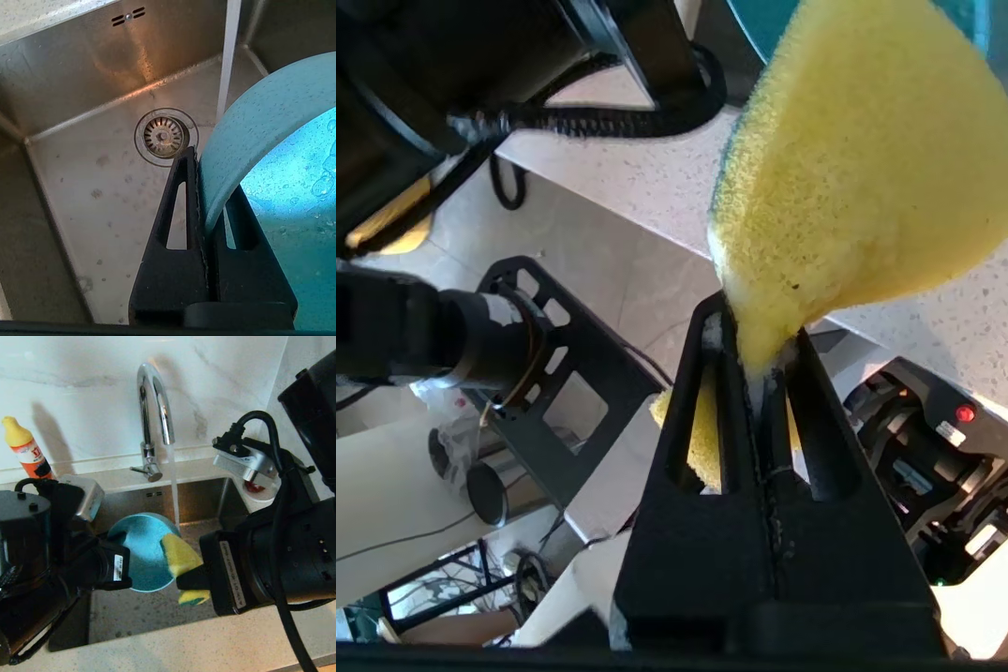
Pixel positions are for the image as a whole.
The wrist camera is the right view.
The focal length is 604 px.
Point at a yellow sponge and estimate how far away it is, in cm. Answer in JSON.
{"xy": [863, 189], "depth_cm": 9.8}
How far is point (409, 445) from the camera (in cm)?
206.2
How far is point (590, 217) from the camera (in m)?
1.82
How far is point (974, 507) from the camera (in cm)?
105.1
